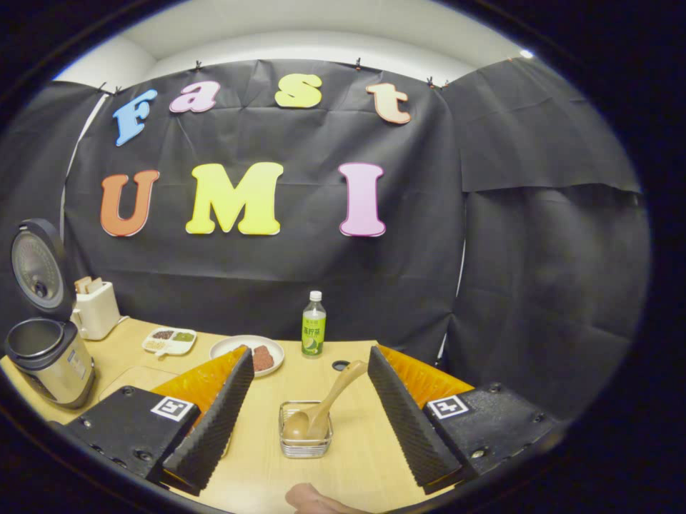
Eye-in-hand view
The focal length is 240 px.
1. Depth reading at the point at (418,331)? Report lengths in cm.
Approx. 89.5 cm
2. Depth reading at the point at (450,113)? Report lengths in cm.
Approx. 85.3 cm
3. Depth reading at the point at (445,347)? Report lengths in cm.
Approx. 90.9 cm
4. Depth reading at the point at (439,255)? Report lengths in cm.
Approx. 87.6 cm
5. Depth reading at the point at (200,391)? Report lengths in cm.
Approx. 7.1 cm
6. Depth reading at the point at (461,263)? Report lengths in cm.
Approx. 89.6 cm
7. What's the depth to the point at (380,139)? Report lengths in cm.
Approx. 82.1 cm
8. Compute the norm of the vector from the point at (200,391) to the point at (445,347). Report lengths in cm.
Approx. 107.4 cm
